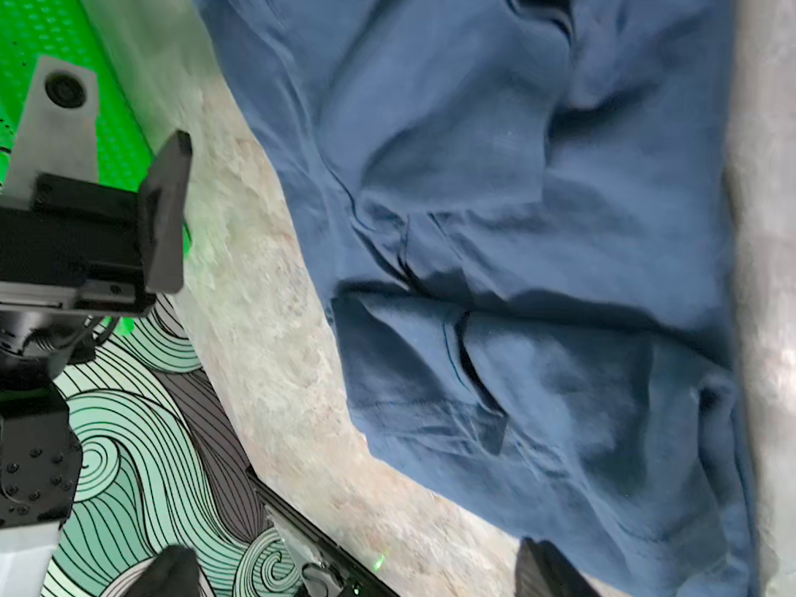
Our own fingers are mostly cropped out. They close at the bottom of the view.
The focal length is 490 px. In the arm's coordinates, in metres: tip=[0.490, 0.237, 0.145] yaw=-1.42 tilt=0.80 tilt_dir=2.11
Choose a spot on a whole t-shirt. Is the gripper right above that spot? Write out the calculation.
Whole t-shirt: pixel (467, 17)
Where the gripper would land: (623, 243)
Gap right in the picture ≈ -0.063 m
Gap up in the picture ≈ 0.057 m
Picture right, in the arm's axes = (cos(yaw), sin(yaw)) = (cos(-1.42), sin(-1.42)) = (0.150, -0.989)
Picture up, in the arm's axes = (-sin(yaw), cos(yaw)) = (0.989, 0.150)
Move = gap right × picture right + gap up × picture up = -0.063 × (0.150, -0.989) + 0.057 × (0.989, 0.150) = (0.047, 0.071) m
Target = tip + move = (0.490, 0.237) + (0.047, 0.071) = (0.537, 0.308) m
Length of the move = √(0.047² + 0.071²) = 0.085 m
Lined up (within 0.02 m)? 0.085 ≥ 0.02, so no
